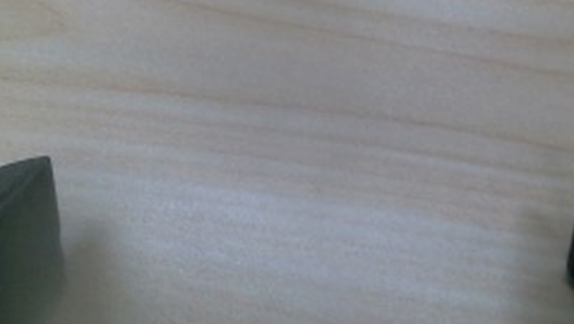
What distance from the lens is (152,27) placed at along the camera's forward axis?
14.6cm

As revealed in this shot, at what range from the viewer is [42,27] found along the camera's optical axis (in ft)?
0.48

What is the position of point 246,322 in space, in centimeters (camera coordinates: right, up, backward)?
(-0.9, -3.6, -11.9)

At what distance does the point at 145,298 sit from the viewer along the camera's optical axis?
120mm

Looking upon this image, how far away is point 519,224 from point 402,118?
3.8cm

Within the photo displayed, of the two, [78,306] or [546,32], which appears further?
[546,32]

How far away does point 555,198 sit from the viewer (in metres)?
0.13

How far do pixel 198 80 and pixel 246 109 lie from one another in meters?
0.02

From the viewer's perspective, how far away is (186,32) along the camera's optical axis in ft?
0.48

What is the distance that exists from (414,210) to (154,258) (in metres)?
0.06

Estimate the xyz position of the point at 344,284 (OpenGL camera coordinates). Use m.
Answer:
(0.013, -0.028, -0.123)

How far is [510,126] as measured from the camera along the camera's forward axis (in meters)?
0.14

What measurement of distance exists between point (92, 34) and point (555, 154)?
128 mm

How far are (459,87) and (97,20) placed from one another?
0.10 metres

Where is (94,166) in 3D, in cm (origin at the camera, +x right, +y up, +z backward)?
(-4.9, -0.1, -13.1)

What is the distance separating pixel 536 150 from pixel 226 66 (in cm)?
8.4

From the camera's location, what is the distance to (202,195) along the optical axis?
129 mm

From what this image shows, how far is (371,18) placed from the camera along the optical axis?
0.15 metres

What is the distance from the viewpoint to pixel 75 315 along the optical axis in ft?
0.39
